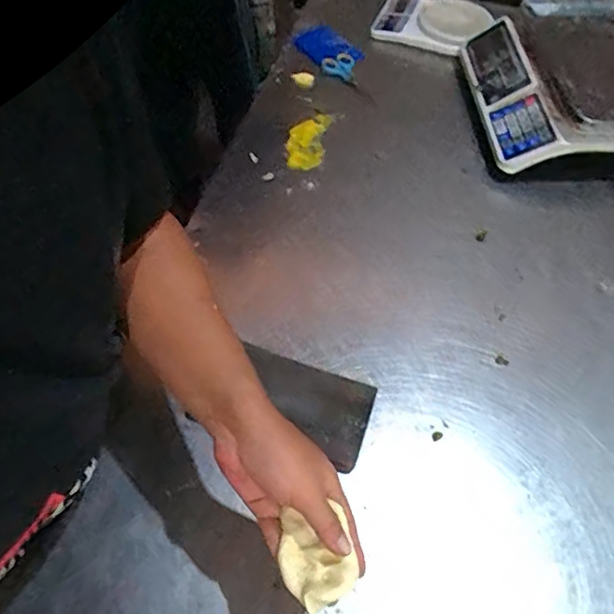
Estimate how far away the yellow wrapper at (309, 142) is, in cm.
89.2
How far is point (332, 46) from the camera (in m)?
1.024
